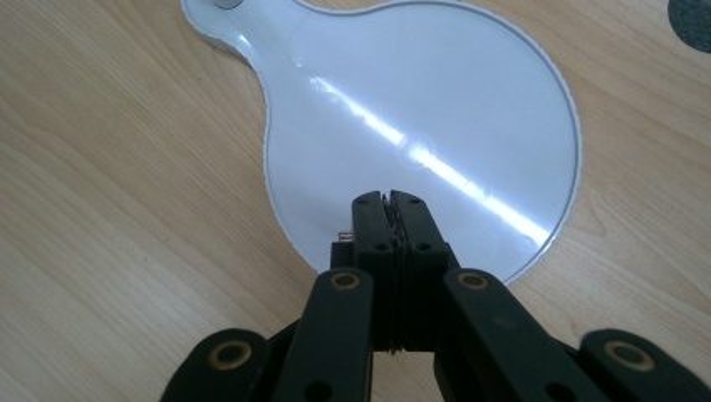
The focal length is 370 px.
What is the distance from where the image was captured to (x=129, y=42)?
0.758 feet

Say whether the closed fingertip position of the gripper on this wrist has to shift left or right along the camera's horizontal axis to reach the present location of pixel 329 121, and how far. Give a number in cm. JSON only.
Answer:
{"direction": "left", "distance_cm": 2.3}

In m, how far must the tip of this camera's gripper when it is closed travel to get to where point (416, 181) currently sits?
0.091

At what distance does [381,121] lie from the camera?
0.664 feet

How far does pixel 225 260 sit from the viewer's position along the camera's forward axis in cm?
21.9

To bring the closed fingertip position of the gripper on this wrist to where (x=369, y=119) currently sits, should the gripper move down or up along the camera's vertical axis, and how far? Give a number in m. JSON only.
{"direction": "up", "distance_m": 0.052}

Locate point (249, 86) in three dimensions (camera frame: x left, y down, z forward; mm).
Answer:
(64, -70, 221)

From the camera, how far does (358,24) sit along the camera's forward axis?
205 mm

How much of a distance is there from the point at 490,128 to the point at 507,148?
14 mm

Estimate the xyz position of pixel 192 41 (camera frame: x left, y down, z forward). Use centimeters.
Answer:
(10.2, -10.0, 22.6)

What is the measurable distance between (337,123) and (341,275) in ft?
0.467

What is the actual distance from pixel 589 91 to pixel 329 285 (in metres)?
0.203

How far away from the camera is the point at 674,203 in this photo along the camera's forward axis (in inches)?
7.62

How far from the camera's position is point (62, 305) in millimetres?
230

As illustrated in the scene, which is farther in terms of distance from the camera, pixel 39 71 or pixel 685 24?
pixel 39 71

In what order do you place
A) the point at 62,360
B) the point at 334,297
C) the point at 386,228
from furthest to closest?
the point at 62,360 > the point at 386,228 > the point at 334,297

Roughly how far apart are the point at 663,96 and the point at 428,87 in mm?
127

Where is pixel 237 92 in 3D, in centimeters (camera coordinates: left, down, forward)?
(7.2, -6.6, 22.2)

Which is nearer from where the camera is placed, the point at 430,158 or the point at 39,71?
the point at 430,158

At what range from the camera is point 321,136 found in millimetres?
204

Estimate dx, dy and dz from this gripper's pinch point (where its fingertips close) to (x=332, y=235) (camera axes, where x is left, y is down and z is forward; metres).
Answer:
(0.021, 0.012, 0.086)

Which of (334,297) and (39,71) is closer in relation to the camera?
(334,297)

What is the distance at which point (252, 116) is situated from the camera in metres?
0.220

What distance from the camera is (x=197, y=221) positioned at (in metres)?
0.222

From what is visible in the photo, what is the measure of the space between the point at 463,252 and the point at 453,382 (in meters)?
0.129

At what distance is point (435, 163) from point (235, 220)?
122mm

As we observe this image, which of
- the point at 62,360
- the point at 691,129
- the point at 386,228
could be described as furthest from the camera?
the point at 62,360
